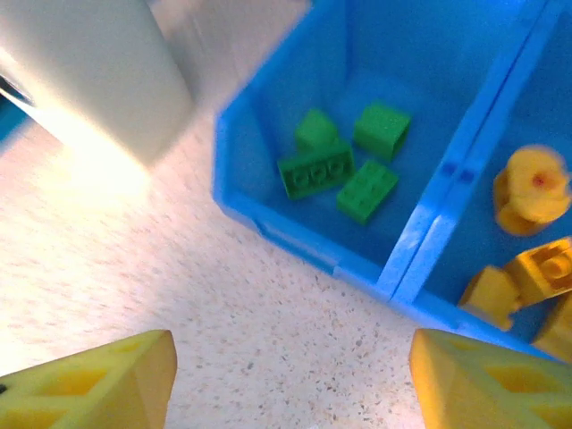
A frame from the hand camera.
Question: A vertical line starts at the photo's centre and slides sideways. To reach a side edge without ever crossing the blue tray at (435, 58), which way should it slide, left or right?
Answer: left

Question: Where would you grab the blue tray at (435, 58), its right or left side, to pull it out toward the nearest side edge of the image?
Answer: right

